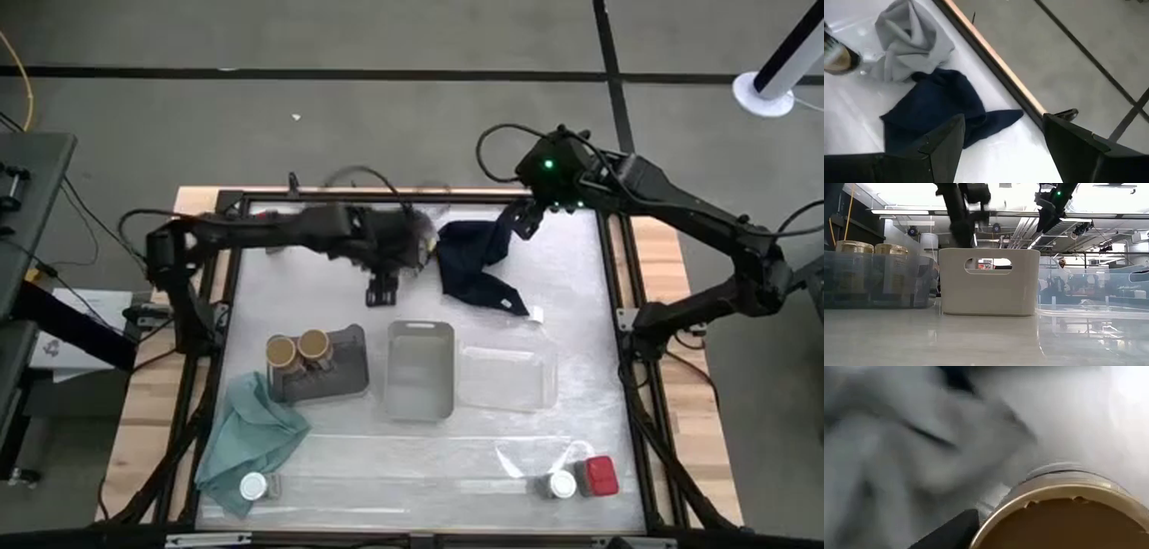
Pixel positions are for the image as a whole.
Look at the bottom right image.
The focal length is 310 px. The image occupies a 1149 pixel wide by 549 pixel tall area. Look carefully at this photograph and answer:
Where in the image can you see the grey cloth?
(909, 440)

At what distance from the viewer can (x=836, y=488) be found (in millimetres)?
218

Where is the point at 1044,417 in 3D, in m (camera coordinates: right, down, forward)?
(0.046, -0.031, 0.242)

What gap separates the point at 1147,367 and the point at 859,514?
0.744 feet

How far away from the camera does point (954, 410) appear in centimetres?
20.7

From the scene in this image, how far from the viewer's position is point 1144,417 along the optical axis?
215 millimetres

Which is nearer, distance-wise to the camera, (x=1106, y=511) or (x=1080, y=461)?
(x=1106, y=511)

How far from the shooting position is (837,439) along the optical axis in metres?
0.221

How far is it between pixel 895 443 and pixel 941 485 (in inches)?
1.53

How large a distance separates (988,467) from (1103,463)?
0.086 meters

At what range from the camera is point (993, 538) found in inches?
3.56

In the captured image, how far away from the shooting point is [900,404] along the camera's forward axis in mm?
219

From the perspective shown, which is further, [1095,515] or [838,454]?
[838,454]

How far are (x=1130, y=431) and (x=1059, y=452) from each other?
0.055m

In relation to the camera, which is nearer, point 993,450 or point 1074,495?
point 1074,495

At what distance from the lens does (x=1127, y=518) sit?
0.083 m

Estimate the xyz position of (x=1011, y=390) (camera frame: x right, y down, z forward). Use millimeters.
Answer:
(21, -53, 252)

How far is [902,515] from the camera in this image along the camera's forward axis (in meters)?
0.233
